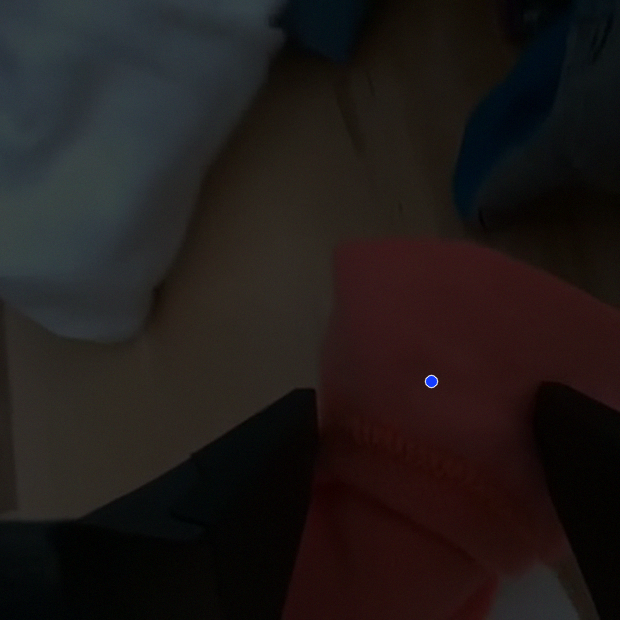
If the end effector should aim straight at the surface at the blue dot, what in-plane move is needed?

left: 0.1 cm; up: 1.0 cm

